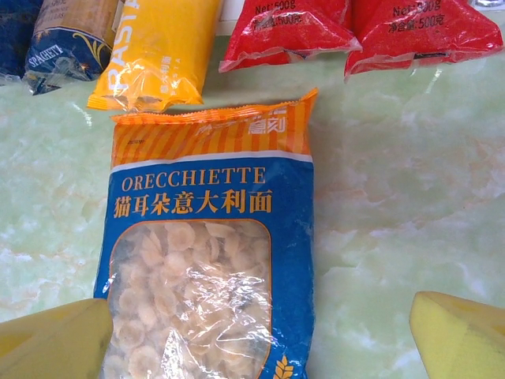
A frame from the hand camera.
For lining up with the red pack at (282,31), which lateral direction is correct for the gripper?
Answer:
right
what side of the gripper is the bag at (206,276) on, horizontally speaking, in this image?
Answer:
left
If you start at the red pack and move toward the bag at (206,276) in the picture, do you go down or up?
Answer:
down
